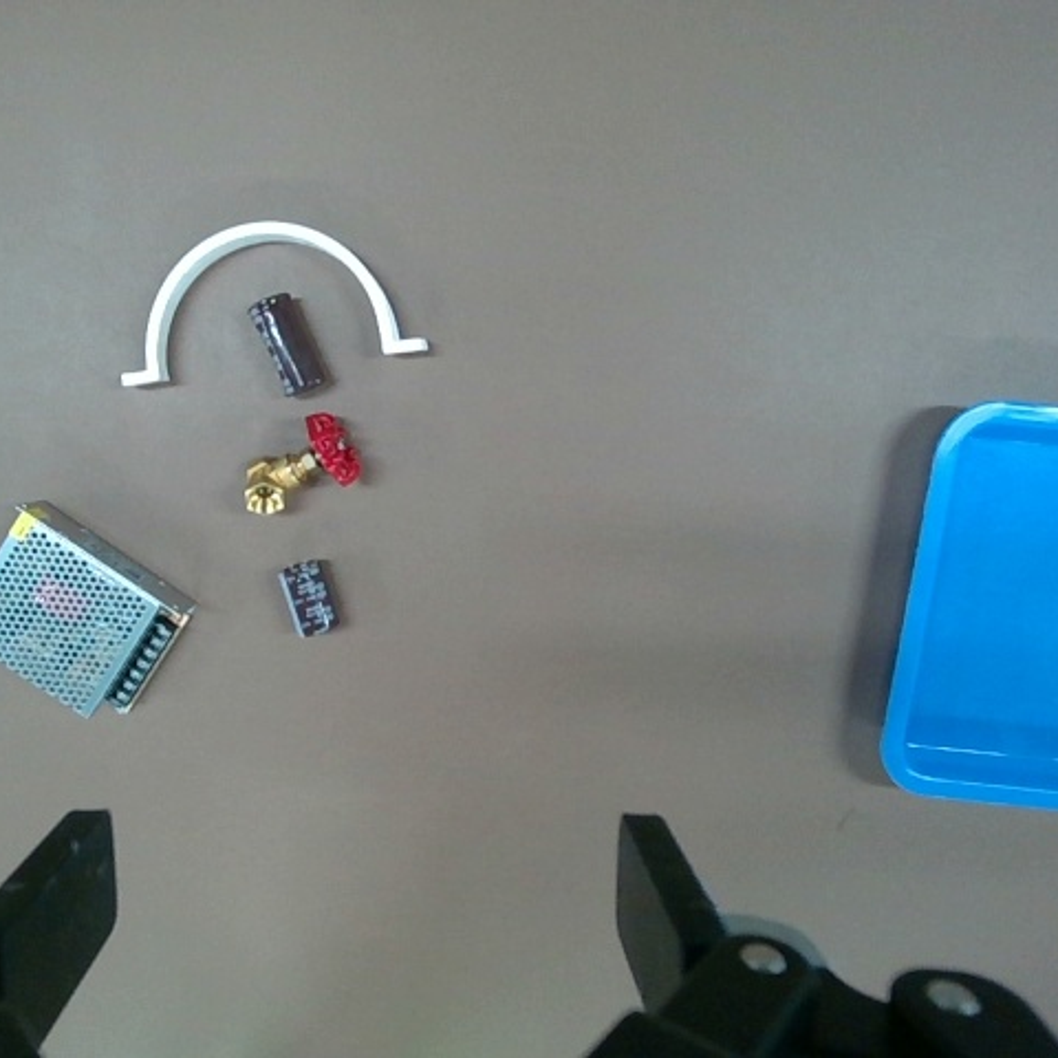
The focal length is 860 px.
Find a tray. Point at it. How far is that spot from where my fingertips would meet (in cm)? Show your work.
Where the fingertips would meet: pixel (365, 861), depth ≈ 16.4 cm
Tray: pixel (1010, 598), depth ≈ 57.8 cm
Ahead = object depth - fingertip depth = 57.8 - 16.4 = 41.4 cm
Right of the fingertips ≈ 41.4 cm
Down from the fingertips ≈ -2.1 cm
Total distance = √(ahead² + right² + down²) = √(41.4² + 41.4² + (-2.1)²) = 58.6 cm
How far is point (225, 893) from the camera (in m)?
0.631
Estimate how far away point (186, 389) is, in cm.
57.8
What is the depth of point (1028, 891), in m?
0.611
